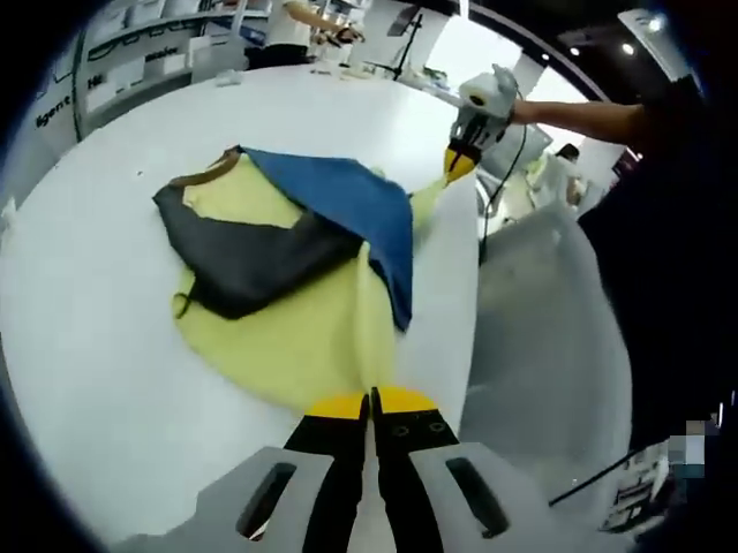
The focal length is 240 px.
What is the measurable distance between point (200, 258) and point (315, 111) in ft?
1.85

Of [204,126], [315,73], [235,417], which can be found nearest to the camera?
[235,417]

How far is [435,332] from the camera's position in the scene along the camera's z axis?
0.26 m

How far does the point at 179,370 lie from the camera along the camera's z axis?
15.2cm

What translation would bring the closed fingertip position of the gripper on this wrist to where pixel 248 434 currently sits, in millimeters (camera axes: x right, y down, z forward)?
(-98, 77, 24)

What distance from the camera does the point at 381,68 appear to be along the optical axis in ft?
4.62

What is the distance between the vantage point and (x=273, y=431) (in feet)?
0.52

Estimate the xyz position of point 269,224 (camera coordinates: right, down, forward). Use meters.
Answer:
(-0.126, -0.063, 0.272)

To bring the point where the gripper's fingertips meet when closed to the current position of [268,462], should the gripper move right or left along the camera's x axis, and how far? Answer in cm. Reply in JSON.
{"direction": "left", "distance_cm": 2.6}

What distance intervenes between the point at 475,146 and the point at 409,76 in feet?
10.69

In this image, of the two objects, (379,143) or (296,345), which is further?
(379,143)

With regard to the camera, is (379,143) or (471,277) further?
(379,143)

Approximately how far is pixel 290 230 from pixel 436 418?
0.25 meters

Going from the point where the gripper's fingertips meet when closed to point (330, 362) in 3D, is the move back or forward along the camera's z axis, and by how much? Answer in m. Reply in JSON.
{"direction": "forward", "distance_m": 0.077}

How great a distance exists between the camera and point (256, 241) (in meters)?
0.25

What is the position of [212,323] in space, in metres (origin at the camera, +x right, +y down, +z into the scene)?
(-0.146, 0.043, 0.185)

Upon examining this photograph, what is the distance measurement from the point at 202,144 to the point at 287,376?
1.477 feet

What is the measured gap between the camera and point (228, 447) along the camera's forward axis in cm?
13.4

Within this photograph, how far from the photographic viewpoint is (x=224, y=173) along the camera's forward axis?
11.58 inches

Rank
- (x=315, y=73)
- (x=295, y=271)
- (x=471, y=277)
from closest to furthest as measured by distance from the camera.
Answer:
(x=295, y=271), (x=471, y=277), (x=315, y=73)

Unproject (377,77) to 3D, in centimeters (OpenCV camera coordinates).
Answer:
(3.0, -144.9, 136.0)

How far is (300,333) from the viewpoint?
0.687ft

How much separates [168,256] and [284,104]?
0.58 m

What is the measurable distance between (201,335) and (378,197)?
268 millimetres

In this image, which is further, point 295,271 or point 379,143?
point 379,143

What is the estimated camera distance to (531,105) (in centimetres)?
27.0

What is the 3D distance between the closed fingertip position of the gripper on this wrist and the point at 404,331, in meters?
0.13
